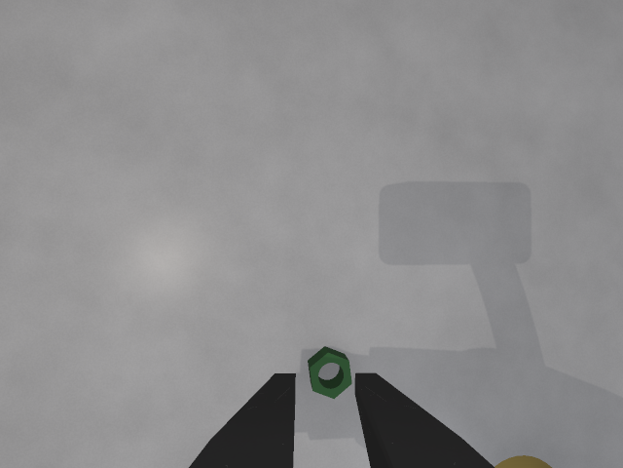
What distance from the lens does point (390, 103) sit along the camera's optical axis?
17.3 centimetres

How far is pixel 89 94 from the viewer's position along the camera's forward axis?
0.155m

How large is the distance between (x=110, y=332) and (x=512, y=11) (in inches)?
10.77

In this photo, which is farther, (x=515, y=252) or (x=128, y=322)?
(x=515, y=252)

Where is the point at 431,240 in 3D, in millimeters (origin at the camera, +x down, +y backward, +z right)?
(3, -173, 65)

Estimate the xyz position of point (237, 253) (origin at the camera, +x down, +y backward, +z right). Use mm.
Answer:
(9, -160, -37)

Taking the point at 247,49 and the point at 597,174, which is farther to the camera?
the point at 597,174

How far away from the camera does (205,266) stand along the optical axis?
0.520ft

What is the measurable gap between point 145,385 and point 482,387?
172mm

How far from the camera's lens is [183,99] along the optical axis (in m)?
0.160

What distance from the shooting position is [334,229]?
167 mm

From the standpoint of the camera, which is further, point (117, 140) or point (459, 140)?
point (459, 140)

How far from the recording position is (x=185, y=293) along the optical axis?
15.7 centimetres

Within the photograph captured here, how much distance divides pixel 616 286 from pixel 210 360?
0.229 meters

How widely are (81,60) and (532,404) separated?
29.2 cm

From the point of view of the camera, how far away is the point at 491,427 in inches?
6.83

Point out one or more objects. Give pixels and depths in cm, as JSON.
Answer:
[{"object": "nut", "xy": [335, 382], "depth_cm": 15.9}]

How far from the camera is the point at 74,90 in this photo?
0.505ft
